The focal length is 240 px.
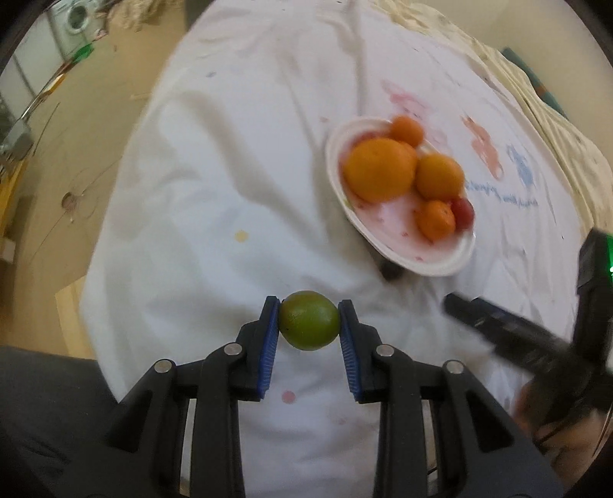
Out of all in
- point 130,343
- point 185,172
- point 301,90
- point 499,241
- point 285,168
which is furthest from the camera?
point 499,241

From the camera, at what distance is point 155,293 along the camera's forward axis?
0.139 metres

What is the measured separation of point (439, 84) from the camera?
1.139 ft

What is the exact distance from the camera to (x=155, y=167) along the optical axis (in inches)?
6.59

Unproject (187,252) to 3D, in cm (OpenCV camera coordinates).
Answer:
(-8.5, 0.4, 15.1)

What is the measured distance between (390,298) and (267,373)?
0.156 m

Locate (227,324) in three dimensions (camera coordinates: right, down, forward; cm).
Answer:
(-5.5, 5.3, 14.9)

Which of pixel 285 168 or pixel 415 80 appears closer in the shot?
pixel 285 168

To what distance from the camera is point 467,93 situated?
1.228ft

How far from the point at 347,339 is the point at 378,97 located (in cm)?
33.1

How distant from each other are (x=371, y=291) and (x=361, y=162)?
0.373 ft

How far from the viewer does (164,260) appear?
0.146 meters

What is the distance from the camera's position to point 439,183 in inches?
8.71

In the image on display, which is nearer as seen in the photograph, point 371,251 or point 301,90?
point 371,251

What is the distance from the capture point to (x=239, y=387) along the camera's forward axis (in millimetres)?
65

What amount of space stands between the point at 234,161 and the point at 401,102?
0.917ft

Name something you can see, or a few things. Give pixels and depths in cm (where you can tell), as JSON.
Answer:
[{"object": "red fruit", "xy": [463, 213], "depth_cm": 21.9}, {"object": "white plate", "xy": [402, 249]}, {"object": "tan floor", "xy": [77, 153]}, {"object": "white cloth", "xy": [229, 191], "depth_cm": 18.0}, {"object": "washing machine", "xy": [72, 23]}]

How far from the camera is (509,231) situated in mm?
280
